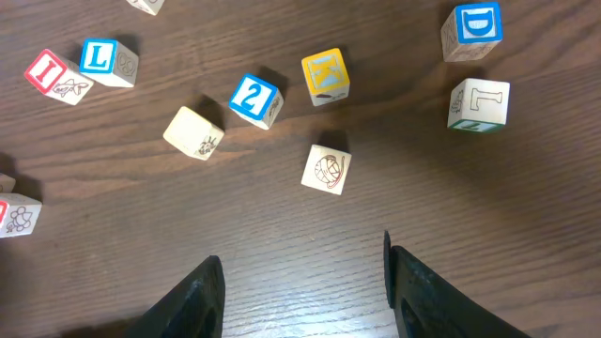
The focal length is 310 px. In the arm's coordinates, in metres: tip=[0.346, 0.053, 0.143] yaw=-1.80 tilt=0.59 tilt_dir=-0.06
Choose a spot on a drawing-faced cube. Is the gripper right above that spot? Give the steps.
Drawing-faced cube: at (109, 61)
Spot straight below the gripper: (319, 240)
Offset right in the image ≈ -0.170 m
Offset up in the image ≈ 0.142 m
Image right, in the arm's axes = (cos(yaw), sin(yaw)) = (cos(-1.80), sin(-1.80)) = (-0.227, -0.974)
Image up, in the arm's axes = (-sin(yaw), cos(yaw)) = (0.974, -0.227)
Move = offset right × image right + offset up × image up = -0.170 × (-0.227, -0.974) + 0.142 × (0.974, -0.227) = (0.177, 0.133) m
Goal = tip + move = (0.346, 0.053) + (0.177, 0.133) = (0.523, 0.186) m
Distance to move = √(0.177² + 0.133²) = 0.221 m
Lined up (within 0.02 m)? 0.221 ≥ 0.02, so no
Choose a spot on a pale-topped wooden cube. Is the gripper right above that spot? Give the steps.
Pale-topped wooden cube: at (329, 162)
Spot straight below the gripper: (319, 240)
Offset right in the image ≈ 0.008 m
Offset up in the image ≈ 0.057 m
Image right, in the arm's axes = (cos(yaw), sin(yaw)) = (cos(-1.80), sin(-1.80)) = (-0.227, -0.974)
Image up, in the arm's axes = (-sin(yaw), cos(yaw)) = (0.974, -0.227)
Move = offset right × image right + offset up × image up = 0.008 × (-0.227, -0.974) + 0.057 × (0.974, -0.227) = (0.054, -0.021) m
Goal = tip + move = (0.346, 0.053) + (0.054, -0.021) = (0.400, 0.032) m
Distance to move = √(0.054² + (-0.021)²) = 0.058 m
Lined up (within 0.02 m)? 0.058 ≥ 0.02, so no
